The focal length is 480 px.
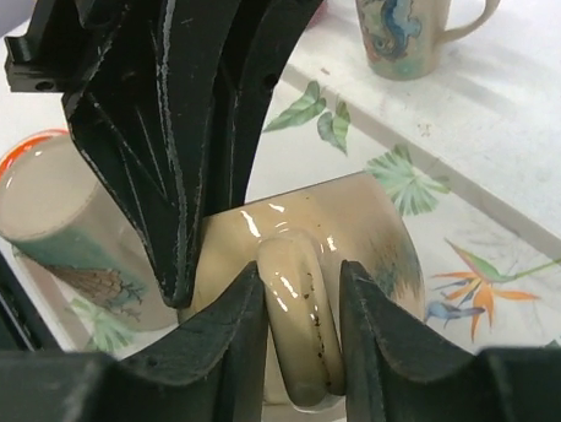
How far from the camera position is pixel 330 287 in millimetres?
137

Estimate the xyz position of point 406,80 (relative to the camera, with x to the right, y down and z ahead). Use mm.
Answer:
(122, -127, 461)

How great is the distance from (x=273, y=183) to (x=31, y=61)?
0.273 metres

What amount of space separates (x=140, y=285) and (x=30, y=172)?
0.096 metres

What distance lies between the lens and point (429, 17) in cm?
39.8

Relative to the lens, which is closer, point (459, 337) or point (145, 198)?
point (145, 198)

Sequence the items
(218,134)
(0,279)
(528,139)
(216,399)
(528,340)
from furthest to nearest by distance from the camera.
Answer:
(0,279) > (528,139) > (528,340) > (218,134) > (216,399)

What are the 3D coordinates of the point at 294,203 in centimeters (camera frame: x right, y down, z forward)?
(0.5, -0.3, 15.8)

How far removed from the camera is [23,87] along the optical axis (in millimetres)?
169

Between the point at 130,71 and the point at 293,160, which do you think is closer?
the point at 130,71

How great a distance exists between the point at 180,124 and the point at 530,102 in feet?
1.236

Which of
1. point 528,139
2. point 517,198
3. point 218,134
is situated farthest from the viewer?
point 528,139

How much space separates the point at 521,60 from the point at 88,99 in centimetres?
41.5

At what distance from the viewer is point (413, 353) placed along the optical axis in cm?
7.8

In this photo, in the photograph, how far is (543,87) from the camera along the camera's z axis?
0.421m

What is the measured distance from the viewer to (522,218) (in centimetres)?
35.8

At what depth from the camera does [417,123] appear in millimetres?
434

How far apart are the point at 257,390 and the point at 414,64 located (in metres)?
0.400

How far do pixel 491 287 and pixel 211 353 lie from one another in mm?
306

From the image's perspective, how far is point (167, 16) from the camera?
5.08 inches

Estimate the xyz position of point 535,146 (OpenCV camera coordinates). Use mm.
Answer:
(217, -55, 393)

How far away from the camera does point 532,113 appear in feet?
1.346

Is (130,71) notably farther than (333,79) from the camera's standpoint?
No
